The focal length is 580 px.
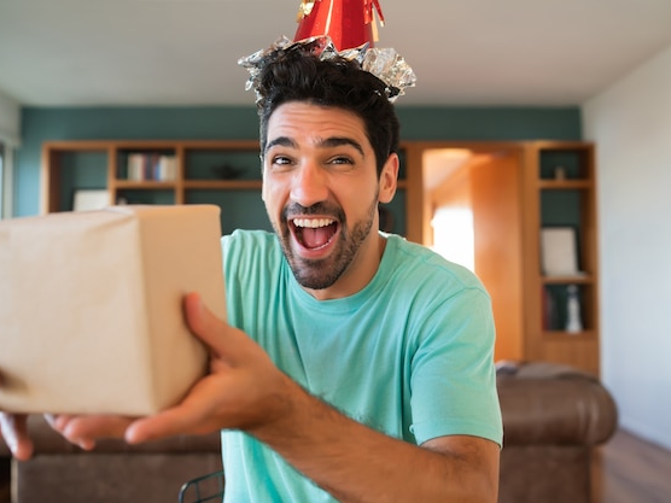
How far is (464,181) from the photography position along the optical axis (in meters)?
7.62

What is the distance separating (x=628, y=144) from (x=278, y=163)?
14.4ft

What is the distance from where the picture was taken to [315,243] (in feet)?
3.44

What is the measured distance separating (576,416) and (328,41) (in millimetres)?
1766

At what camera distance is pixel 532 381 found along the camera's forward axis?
7.61 ft

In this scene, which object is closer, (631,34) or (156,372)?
(156,372)

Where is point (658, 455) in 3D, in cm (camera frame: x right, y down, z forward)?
(207, 131, 371)

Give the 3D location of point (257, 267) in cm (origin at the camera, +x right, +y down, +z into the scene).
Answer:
(-15, 3, 114)

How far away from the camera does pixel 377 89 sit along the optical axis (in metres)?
1.10

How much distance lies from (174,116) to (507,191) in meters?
3.20

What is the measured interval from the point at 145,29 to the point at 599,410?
3.31 metres

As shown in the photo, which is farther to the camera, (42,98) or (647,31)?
(42,98)

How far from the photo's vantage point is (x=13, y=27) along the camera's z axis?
3624 millimetres

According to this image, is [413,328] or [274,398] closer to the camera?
[274,398]

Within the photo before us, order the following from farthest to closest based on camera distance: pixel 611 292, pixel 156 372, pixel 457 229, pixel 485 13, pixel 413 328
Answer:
pixel 457 229 → pixel 611 292 → pixel 485 13 → pixel 413 328 → pixel 156 372

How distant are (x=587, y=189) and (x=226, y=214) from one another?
132 inches

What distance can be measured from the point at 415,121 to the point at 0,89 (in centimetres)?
360

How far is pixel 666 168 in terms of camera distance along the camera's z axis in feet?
13.2

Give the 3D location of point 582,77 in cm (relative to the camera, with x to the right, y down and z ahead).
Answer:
(198, -140, 465)

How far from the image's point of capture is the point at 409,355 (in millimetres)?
952

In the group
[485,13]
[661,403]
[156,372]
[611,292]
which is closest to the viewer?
[156,372]

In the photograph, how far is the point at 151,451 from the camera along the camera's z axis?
227cm

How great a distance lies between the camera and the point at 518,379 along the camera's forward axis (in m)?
2.35
